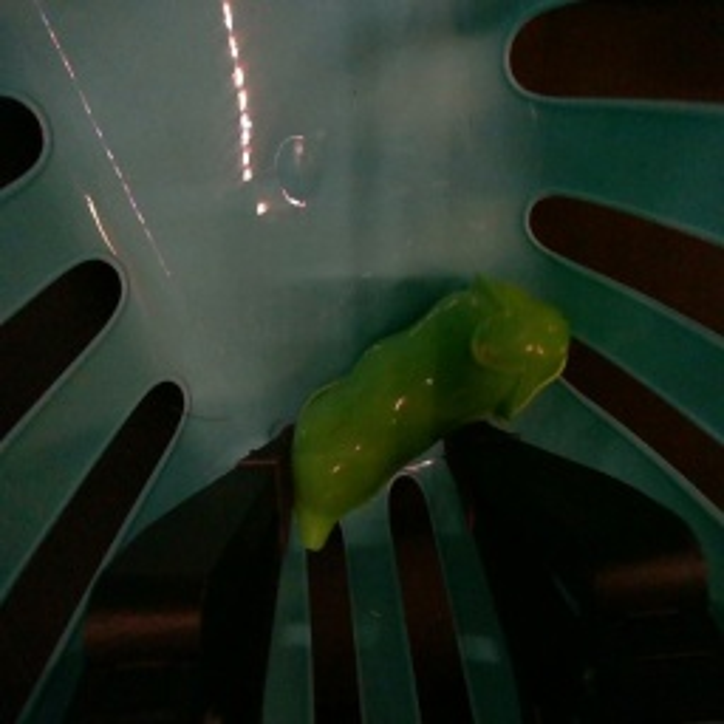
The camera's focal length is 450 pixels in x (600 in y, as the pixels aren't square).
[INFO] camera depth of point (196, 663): 6.8 cm.
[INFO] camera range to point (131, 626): 6.9 cm.
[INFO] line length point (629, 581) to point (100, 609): 8.5 cm.
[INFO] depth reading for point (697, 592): 7.2 cm.
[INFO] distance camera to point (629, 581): 7.2 cm.
